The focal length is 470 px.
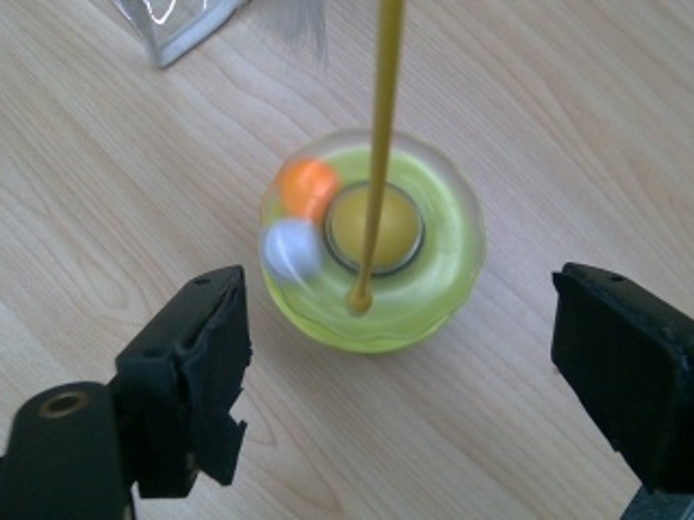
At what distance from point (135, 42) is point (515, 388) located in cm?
25.4

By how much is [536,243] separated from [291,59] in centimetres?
15.9

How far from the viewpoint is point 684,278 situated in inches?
9.56

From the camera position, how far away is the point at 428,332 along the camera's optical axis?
0.17m

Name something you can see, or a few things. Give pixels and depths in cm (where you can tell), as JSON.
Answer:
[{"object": "toy", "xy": [371, 252], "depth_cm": 16.1}, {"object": "wand", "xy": [382, 120]}]

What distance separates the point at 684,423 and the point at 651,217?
221 mm

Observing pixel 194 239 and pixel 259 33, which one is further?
pixel 259 33

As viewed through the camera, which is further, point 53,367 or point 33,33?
point 33,33

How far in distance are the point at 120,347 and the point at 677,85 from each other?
331 mm

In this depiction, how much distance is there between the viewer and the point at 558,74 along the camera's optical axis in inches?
10.29

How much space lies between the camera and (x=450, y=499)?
20.9cm

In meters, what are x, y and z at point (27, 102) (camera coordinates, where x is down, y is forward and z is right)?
(-0.075, 0.226, -0.152)

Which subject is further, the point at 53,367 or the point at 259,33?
the point at 259,33

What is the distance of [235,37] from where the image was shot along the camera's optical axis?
0.804ft

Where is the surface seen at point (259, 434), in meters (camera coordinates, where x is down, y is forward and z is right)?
(0.076, 0.206, -0.038)

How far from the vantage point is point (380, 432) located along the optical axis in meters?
0.21

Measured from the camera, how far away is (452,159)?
243 millimetres

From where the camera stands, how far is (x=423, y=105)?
248mm
